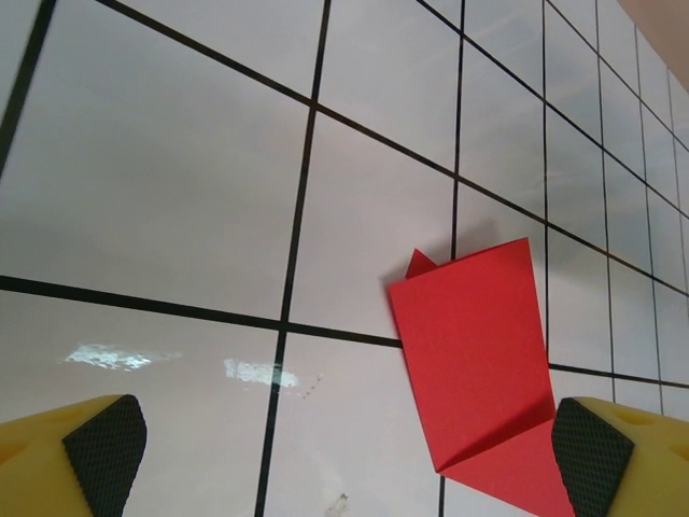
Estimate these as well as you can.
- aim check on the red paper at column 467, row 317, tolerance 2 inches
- No
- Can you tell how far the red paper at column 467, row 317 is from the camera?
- Around 8.7 inches
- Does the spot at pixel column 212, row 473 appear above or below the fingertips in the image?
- Below
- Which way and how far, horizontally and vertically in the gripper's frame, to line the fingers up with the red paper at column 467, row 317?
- Right 2.5 inches, down 2.0 inches
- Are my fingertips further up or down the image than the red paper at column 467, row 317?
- Down
